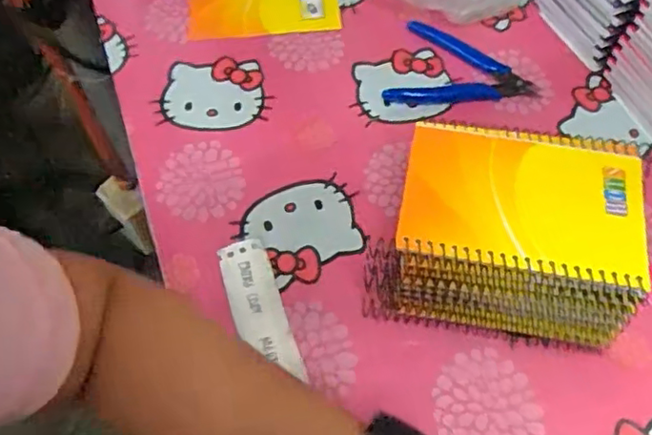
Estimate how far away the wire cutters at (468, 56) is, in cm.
51.0
